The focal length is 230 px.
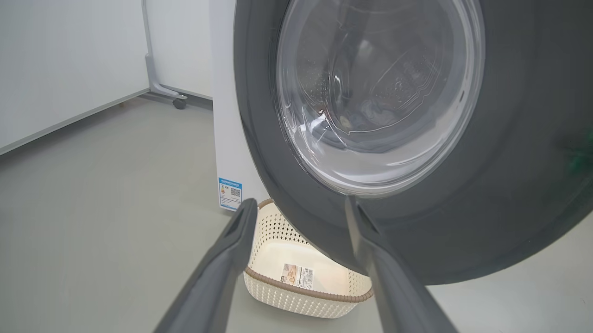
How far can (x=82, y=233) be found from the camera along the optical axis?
1.733 ft

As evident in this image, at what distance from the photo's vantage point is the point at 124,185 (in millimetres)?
673

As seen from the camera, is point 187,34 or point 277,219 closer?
point 277,219

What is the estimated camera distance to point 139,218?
59.1cm

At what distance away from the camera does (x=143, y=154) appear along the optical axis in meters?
0.80

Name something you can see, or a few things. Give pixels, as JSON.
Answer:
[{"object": "door", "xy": [509, 185]}]

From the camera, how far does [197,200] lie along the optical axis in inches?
26.57

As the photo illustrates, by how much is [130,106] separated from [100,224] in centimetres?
68.6

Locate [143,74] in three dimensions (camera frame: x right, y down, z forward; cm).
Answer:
(-69.2, -40.2, 100.3)

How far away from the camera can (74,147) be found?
30.17 inches

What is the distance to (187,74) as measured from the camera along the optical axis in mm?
1010

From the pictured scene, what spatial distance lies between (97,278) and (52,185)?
377mm

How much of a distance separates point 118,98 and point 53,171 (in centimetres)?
39.9

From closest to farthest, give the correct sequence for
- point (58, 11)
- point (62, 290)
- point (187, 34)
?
point (62, 290) → point (58, 11) → point (187, 34)

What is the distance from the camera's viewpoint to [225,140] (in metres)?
0.52

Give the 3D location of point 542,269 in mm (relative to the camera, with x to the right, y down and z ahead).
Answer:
(775, 337, 694)

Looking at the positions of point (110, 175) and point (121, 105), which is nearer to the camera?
point (110, 175)

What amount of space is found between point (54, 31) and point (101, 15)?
6.51 inches
